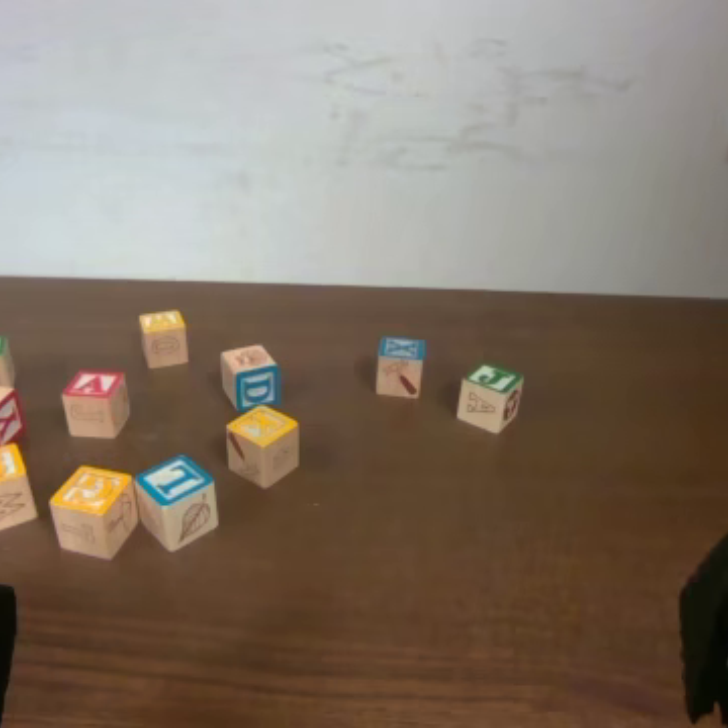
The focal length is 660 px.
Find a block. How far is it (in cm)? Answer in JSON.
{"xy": [174, 486], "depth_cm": 33.1}
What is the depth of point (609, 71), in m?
0.542
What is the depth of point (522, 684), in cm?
27.3
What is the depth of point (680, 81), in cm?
54.5
